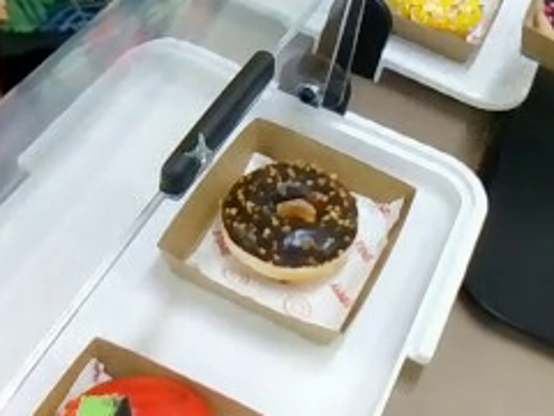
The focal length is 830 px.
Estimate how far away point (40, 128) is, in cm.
56.1
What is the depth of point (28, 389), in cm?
45.4
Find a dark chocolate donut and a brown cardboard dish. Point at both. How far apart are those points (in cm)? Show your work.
Dark chocolate donut: at (289, 213), depth: about 56.1 cm
Brown cardboard dish: at (388, 190), depth: about 60.2 cm
Gap in the image plane: about 7.1 cm
Depth gap = 60.2 - 56.1 = 4.1 cm
Straight-line distance = sqrt(gap in the image plane^2 + depth gap^2) = sqrt(7.1^2 + 4.1^2) = 8.2 cm
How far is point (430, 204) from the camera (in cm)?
62.3
